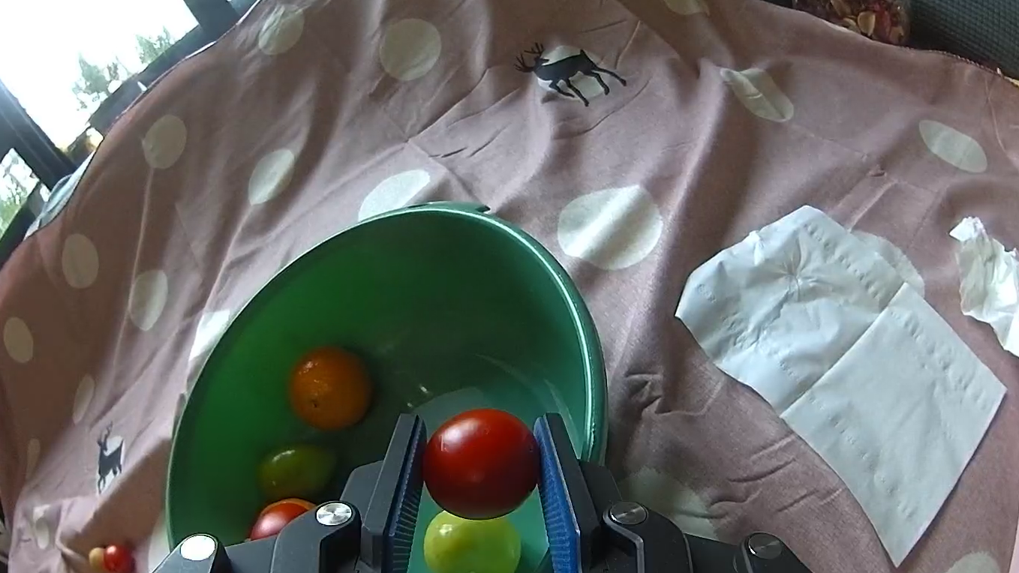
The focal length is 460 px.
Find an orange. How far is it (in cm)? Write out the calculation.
Location: (328, 381)
Edge pixels: (330, 346), (330, 430)
Size in the image = 430 - 346 = 84 px
Actual size ≈ 4.4 cm
Depth = focal length · actual size / size in the image = 460 · 4.4 / 84 = 24.1 cm
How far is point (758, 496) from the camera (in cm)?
14.5
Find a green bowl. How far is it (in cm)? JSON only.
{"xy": [457, 313], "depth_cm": 23.1}
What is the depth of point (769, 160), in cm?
25.6
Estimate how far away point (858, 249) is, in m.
0.18
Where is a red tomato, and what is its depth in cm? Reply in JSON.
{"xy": [482, 458], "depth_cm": 10.5}
